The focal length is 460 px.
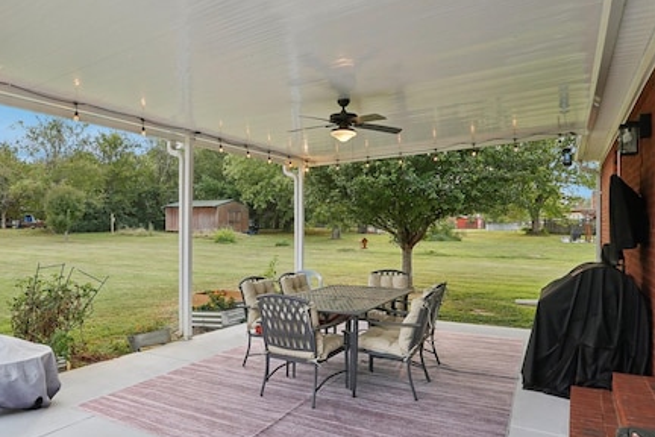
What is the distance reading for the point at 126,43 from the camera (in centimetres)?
322

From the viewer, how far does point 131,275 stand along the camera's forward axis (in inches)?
328

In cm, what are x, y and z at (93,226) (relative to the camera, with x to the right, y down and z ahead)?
(-418, 15, 790)

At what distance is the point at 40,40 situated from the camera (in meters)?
3.11

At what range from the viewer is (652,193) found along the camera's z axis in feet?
11.7

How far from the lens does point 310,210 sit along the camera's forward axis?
32.7 ft

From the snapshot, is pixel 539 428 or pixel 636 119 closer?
pixel 539 428

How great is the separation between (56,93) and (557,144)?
25.6 feet

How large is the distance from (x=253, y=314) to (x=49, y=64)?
9.72 ft

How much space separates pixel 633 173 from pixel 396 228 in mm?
4912

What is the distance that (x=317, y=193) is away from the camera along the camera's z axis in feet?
29.9

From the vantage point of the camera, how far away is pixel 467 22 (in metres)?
3.06

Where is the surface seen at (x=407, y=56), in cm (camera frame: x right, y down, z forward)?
(59, -122, 359)

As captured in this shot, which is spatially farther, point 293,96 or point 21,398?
point 293,96

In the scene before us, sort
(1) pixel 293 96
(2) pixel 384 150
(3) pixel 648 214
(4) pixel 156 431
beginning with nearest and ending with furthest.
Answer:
(4) pixel 156 431, (3) pixel 648 214, (1) pixel 293 96, (2) pixel 384 150

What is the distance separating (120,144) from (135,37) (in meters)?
7.19

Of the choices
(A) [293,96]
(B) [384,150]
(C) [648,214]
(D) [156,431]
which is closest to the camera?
(D) [156,431]

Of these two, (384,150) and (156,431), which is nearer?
(156,431)

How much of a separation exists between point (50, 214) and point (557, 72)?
7369 mm

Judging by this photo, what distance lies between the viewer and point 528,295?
9731 mm

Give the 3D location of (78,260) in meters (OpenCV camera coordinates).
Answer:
(-4.03, 0.67, 7.12)

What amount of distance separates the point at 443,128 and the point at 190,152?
10.6ft

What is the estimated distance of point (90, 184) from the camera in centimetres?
842
